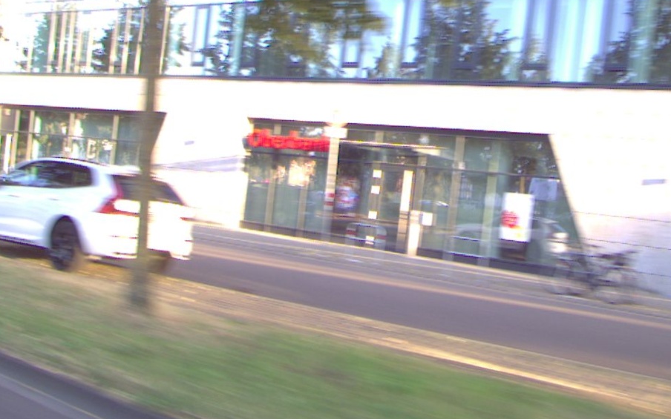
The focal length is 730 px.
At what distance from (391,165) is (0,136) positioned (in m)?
19.2

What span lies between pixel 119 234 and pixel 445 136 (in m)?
11.7

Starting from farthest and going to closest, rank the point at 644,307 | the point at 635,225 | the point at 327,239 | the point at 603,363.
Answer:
1. the point at 327,239
2. the point at 635,225
3. the point at 644,307
4. the point at 603,363

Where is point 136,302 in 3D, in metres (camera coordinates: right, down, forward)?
(-1.94, 0.88, 7.30)

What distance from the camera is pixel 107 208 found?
10.7 metres

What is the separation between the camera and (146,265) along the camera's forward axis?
7323 mm

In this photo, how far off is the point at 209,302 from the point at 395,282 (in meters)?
5.20

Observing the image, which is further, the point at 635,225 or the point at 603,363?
the point at 635,225

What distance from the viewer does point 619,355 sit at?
9.08m

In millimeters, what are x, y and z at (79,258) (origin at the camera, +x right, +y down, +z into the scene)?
(-3660, 685, 10756)

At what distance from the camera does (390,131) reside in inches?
830

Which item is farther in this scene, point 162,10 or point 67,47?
point 67,47

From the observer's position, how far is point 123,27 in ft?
93.2

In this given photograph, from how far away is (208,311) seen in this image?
8554mm

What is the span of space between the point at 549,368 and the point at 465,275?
887 centimetres

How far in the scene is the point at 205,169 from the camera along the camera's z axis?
81.5 feet

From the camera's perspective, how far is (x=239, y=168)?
24082 millimetres

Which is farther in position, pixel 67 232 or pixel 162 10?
pixel 67 232

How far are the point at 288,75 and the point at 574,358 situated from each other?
16.4m

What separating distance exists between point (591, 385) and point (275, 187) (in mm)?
17143

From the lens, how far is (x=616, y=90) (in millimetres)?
17441

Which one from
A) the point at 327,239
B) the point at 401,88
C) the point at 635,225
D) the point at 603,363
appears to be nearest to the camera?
the point at 603,363

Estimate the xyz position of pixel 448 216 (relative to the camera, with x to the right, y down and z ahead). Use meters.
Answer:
(3.71, 0.23, 23.66)
